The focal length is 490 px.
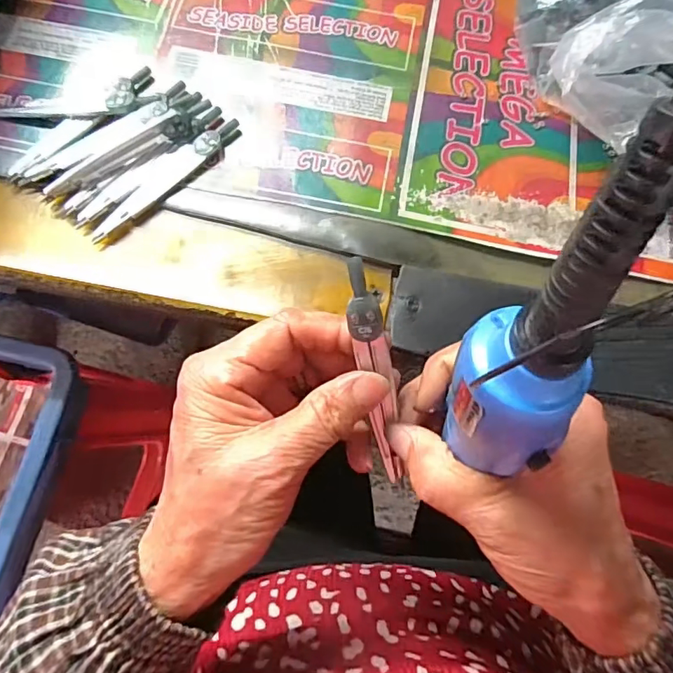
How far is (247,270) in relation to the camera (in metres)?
0.282

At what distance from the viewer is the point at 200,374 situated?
20.0 centimetres

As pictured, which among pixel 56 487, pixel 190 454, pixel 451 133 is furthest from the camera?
pixel 56 487

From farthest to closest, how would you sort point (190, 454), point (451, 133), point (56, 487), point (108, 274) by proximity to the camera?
point (56, 487) → point (451, 133) → point (108, 274) → point (190, 454)

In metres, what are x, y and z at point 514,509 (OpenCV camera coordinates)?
(0.065, 0.061, 0.194)

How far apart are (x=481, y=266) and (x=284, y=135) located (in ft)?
0.490

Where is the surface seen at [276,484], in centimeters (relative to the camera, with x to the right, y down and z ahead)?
(-2.2, 5.2, 19.2)

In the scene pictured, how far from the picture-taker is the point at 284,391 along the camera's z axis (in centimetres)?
23.3

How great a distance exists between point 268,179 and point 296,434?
17.0 cm

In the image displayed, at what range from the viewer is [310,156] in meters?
0.302

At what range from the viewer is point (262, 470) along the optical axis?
191 mm

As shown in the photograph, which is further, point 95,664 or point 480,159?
point 480,159

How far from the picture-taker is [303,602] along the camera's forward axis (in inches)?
13.27

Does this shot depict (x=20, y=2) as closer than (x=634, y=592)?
No

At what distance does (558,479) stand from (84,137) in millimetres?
309

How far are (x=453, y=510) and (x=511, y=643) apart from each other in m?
0.172

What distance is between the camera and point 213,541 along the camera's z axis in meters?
0.191

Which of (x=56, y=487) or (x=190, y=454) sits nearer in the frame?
(x=190, y=454)

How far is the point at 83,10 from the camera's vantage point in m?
0.315

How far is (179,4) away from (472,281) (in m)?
0.282

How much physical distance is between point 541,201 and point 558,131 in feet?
0.181

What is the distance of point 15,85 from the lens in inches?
11.87

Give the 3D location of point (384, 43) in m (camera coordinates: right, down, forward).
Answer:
(0.034, -0.209, 0.324)
